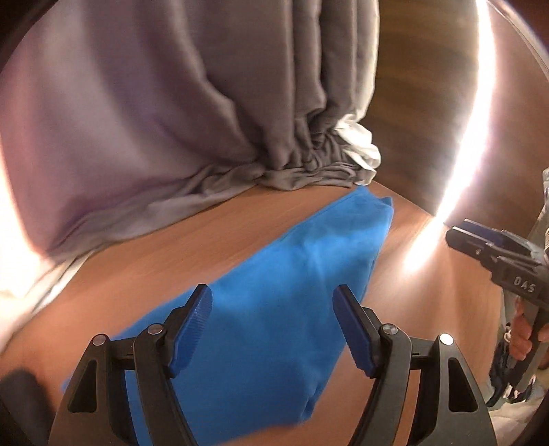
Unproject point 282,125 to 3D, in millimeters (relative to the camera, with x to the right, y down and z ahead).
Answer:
(17, -182, 330)

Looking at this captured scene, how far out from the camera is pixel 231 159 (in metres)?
0.407

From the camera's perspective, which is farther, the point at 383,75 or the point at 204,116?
the point at 383,75

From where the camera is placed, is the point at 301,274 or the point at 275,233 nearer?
the point at 301,274

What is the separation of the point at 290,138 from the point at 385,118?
0.274 meters

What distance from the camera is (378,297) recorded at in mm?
256

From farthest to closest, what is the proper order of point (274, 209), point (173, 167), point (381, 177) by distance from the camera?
point (381, 177) > point (274, 209) > point (173, 167)

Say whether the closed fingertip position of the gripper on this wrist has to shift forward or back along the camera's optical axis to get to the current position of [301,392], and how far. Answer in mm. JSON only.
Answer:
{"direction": "forward", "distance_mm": 24}

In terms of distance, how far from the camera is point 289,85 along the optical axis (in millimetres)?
267

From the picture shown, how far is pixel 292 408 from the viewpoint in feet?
0.469

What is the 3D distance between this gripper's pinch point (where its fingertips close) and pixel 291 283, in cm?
14.2

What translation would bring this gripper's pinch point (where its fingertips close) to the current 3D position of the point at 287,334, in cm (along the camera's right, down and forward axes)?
(1.6, 6.9, 6.7)

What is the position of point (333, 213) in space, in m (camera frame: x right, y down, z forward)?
(0.110, -0.034, 0.374)

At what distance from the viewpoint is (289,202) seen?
42.1cm

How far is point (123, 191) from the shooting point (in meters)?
0.276

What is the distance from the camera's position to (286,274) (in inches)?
10.91

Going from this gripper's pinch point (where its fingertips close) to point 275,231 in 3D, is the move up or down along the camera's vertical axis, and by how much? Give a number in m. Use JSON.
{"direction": "up", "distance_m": 0.035}

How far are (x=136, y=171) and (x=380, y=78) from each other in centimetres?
55.1

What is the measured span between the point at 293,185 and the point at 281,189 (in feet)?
0.090

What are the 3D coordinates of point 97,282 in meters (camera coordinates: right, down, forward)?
(-0.281, 0.082, 0.247)

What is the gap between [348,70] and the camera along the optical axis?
0.262m

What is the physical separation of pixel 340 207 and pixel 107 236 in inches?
17.17

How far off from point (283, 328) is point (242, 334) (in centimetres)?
4.4

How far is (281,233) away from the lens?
350 millimetres

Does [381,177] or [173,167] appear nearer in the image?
[173,167]

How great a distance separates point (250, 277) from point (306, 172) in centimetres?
29.6

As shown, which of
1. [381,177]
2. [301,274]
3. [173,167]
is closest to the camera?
[301,274]
